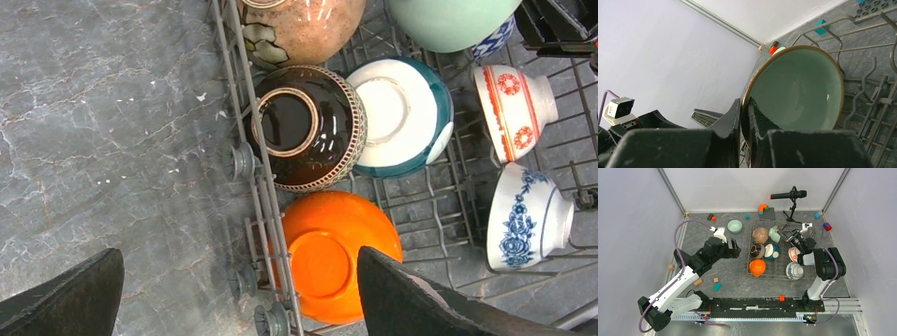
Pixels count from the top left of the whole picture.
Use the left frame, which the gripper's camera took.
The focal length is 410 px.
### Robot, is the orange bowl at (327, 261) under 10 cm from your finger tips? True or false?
false

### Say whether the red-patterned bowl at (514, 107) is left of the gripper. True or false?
false

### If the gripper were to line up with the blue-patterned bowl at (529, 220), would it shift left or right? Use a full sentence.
With the gripper as reference, the blue-patterned bowl at (529, 220) sits to the right.

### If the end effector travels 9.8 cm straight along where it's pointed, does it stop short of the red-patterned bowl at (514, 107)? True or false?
true

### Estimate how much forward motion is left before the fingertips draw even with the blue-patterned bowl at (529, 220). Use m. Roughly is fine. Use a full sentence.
Along where the gripper points, the separation between its tips and the blue-patterned bowl at (529, 220) is 0.15 m.

